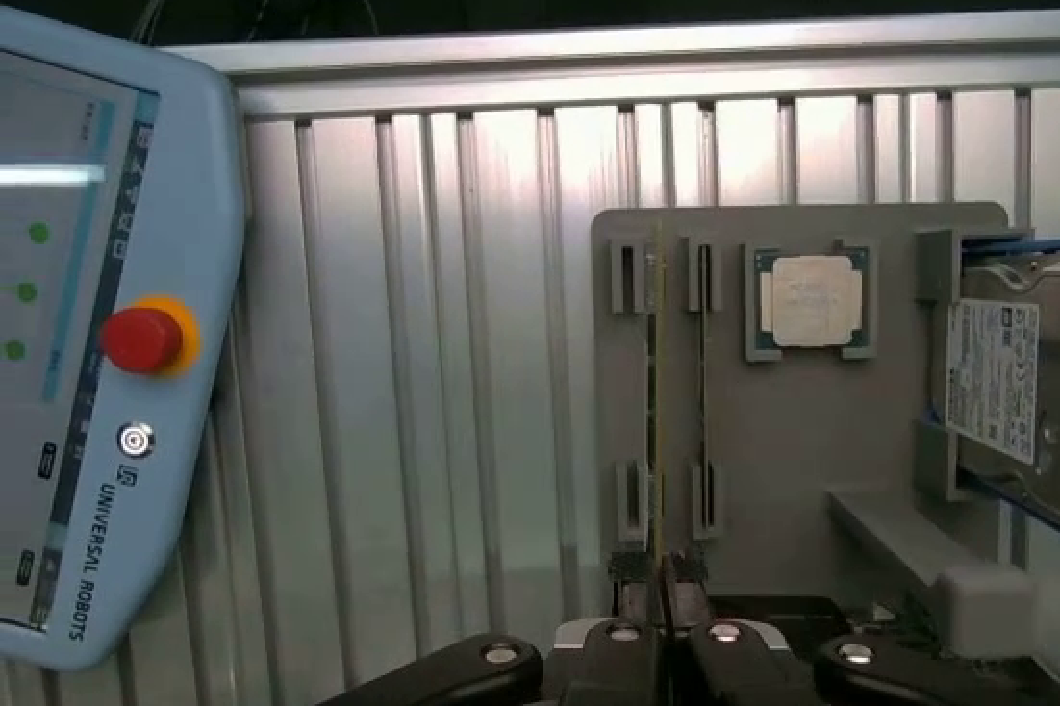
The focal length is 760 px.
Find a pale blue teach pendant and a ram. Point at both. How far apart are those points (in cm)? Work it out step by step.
Pale blue teach pendant: at (97, 316), depth ~ 34.5 cm
Ram: at (658, 414), depth ~ 37.4 cm
Difference across the image ~ 26.4 cm
Depth difference = 37.4 - 34.5 = 2.9 cm
Straight-line distance = sqrt(difference across the image**2 + depth difference**2) = sqrt(26.4**2 + 2.9**2) = 26.6 cm
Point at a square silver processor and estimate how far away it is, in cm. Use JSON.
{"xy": [812, 297], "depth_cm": 36.4}
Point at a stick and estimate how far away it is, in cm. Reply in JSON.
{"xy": [701, 395], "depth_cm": 37.6}
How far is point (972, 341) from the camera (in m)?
0.334
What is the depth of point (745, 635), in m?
0.109
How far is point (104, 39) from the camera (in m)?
0.331
